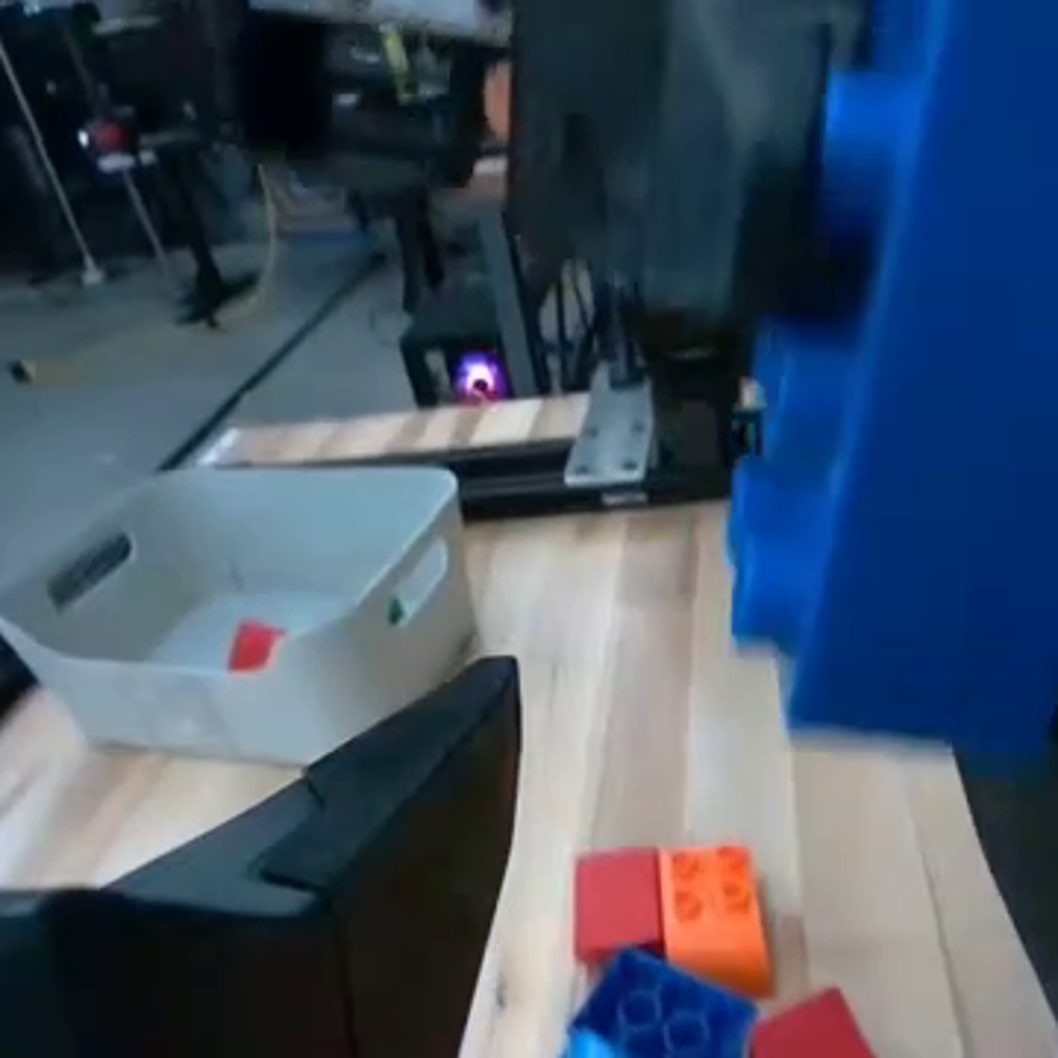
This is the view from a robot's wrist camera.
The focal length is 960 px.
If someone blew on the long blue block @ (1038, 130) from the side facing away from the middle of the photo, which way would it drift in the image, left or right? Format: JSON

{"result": "left"}

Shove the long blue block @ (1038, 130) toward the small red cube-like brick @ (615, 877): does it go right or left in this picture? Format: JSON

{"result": "left"}

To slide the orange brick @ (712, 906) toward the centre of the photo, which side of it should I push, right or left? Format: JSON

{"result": "right"}

